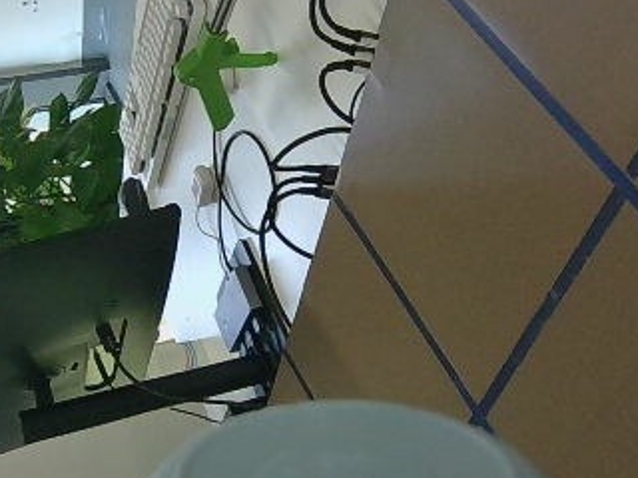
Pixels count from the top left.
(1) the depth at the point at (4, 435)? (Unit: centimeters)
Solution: It's roughly 116.2 centimeters from the lens.
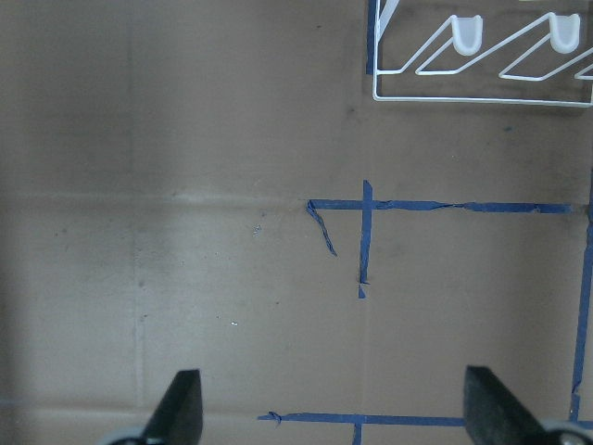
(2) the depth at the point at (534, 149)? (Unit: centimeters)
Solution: It's roughly 45.1 centimeters from the lens.
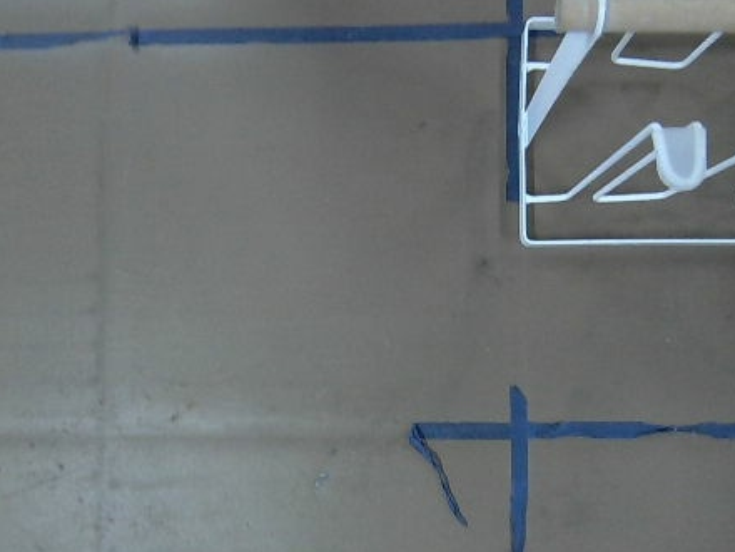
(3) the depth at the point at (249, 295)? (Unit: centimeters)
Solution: It's roughly 47.2 centimeters from the lens.
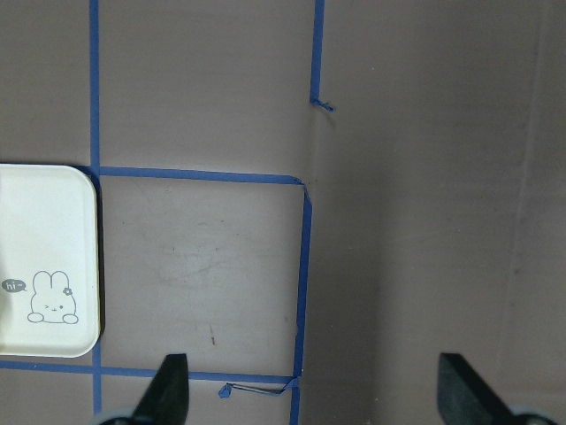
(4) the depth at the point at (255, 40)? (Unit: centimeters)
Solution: It's roughly 44.0 centimeters from the lens.
